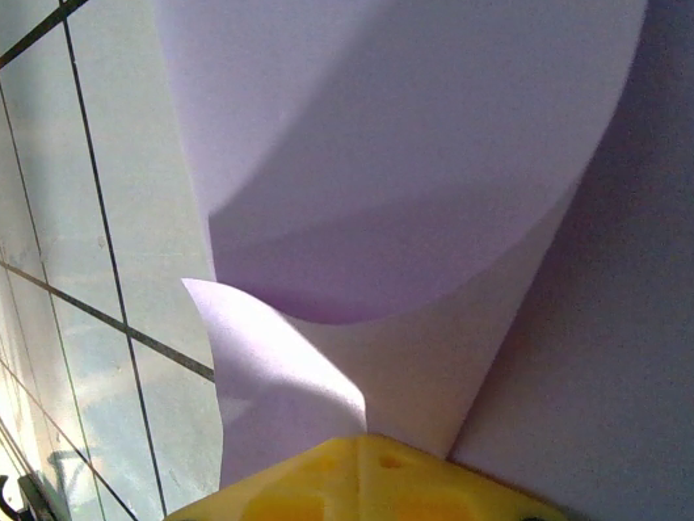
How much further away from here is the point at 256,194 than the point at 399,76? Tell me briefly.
The point at 256,194 is farther by 3.1 cm.
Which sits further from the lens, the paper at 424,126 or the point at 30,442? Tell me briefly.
The point at 30,442, by depth.
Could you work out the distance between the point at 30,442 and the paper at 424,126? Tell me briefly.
It's about 48.8 cm.
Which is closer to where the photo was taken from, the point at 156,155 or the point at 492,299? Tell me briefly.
It's the point at 492,299.
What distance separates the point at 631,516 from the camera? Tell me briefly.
Roughly 6.0 cm from the viewpoint.
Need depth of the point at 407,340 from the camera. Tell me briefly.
About 7.7 cm from the camera.
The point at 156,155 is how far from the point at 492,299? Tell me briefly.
About 9.6 cm apart.
